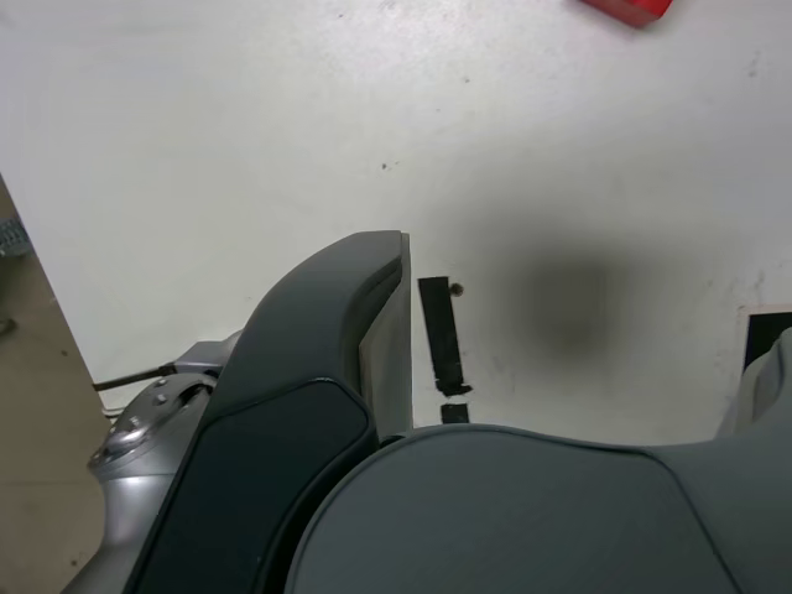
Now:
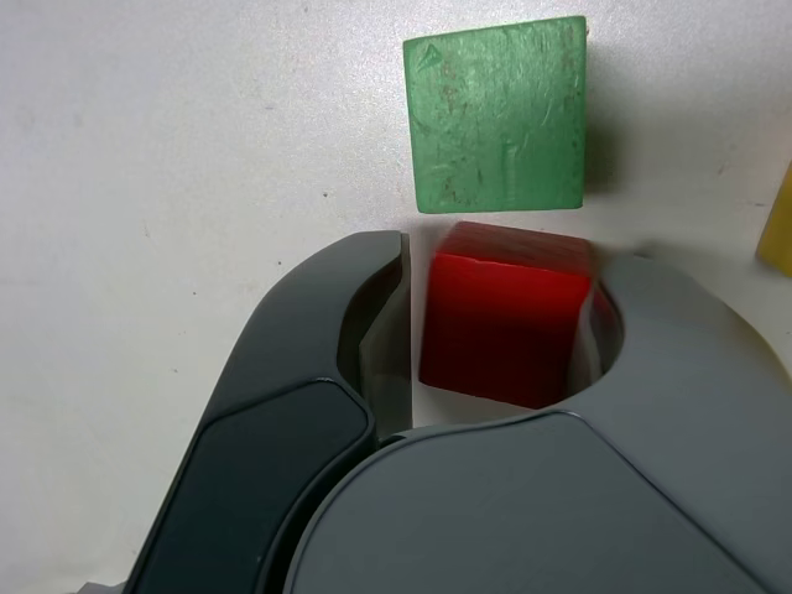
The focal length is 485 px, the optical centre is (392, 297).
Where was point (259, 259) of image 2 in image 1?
out of view
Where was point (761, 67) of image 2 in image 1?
out of view
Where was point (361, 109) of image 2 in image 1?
out of view
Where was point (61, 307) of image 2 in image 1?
[200, 42]
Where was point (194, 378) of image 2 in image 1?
[321, 91]
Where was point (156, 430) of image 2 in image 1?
[278, 154]
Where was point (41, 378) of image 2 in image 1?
[169, 122]
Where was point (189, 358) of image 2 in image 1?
[319, 71]
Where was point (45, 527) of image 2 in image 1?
[151, 291]
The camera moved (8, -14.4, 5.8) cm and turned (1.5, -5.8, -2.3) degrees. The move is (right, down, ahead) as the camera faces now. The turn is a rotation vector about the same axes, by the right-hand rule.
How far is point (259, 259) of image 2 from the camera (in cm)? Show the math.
Match in image 1: out of view, so can't triangulate
Estimated depth ≈ 18.0 cm
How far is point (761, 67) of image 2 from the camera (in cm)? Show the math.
Match in image 1: out of view, so can't triangulate
Estimated depth ≈ 11.7 cm
